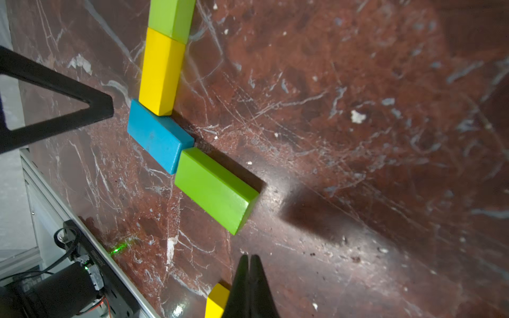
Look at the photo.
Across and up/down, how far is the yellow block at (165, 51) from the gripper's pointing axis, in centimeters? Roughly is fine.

6 centimeters to the left, 9 centimeters up

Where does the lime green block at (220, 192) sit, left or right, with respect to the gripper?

left

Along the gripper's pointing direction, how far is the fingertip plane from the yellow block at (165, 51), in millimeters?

72 millimeters

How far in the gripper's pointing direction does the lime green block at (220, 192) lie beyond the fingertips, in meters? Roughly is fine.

0.03 meters

